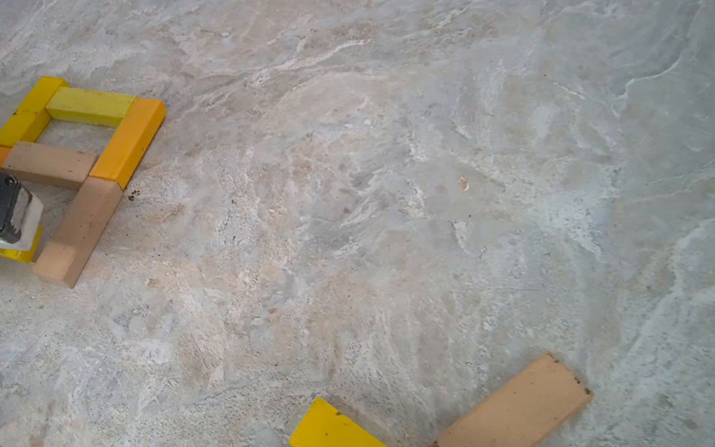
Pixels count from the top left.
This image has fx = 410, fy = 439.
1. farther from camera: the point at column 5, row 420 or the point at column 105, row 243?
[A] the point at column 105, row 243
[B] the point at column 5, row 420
[A] the point at column 105, row 243
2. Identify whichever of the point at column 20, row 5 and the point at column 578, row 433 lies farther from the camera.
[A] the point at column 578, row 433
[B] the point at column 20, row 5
[B] the point at column 20, row 5
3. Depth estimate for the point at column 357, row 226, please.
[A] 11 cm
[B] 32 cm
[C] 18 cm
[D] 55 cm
[B] 32 cm
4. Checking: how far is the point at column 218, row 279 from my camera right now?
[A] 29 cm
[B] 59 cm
[A] 29 cm
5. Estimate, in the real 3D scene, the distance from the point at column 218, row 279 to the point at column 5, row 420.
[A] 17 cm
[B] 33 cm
[A] 17 cm
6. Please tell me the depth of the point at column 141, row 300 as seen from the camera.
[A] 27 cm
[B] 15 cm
[A] 27 cm
